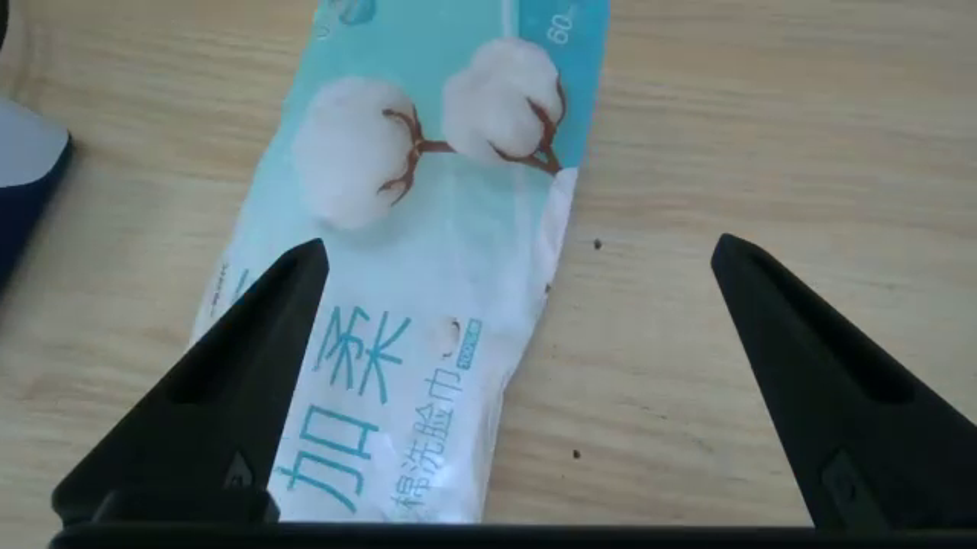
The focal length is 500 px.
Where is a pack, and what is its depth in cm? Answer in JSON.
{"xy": [412, 307], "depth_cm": 14.7}
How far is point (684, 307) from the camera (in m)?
0.21
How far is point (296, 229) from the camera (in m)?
0.15
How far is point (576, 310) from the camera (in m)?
0.21
